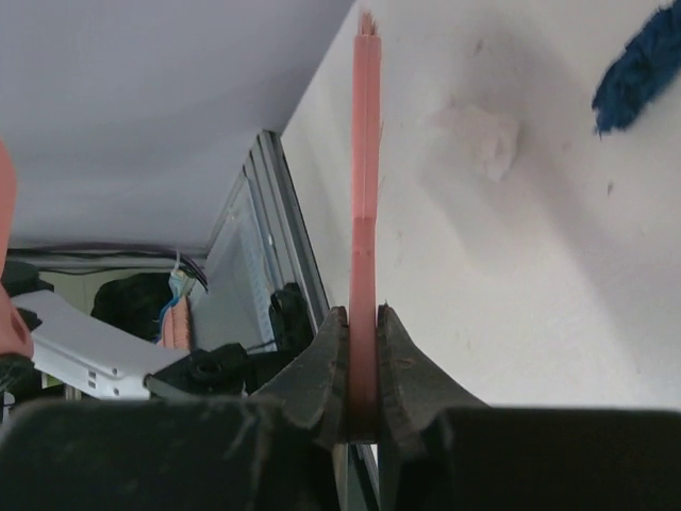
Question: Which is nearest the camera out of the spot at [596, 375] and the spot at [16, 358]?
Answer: The spot at [596, 375]

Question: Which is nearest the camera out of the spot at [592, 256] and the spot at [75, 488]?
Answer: The spot at [75, 488]

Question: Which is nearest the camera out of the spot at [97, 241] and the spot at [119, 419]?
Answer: The spot at [119, 419]

